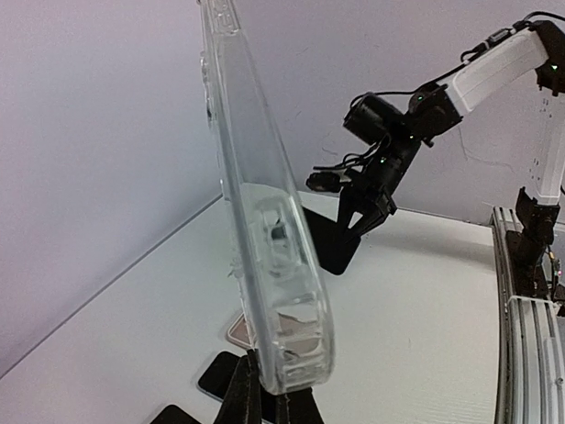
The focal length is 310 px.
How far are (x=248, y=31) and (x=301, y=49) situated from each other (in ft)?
0.521

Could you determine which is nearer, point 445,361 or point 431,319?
point 445,361

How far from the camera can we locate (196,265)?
1.998 ft

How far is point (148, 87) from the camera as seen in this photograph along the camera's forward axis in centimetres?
59.9

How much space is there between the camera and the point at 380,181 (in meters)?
0.424

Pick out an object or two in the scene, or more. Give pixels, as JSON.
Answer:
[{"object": "empty case", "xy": [254, 195]}]

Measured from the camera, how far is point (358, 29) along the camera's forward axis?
60.8 centimetres

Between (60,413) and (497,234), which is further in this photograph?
(497,234)

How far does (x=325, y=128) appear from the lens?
77.1cm

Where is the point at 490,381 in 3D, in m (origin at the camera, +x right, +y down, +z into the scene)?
(0.293, 0.237, 0.327)

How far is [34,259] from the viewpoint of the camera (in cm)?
42.9

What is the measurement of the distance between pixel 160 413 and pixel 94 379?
0.137 metres

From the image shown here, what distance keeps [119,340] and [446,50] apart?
0.841m

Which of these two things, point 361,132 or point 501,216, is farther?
point 501,216

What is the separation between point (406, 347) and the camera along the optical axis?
1.332 feet

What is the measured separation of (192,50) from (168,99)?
14.9 centimetres

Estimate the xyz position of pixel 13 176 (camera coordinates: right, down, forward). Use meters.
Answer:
(-0.440, -0.057, 0.376)

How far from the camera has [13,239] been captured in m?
0.389
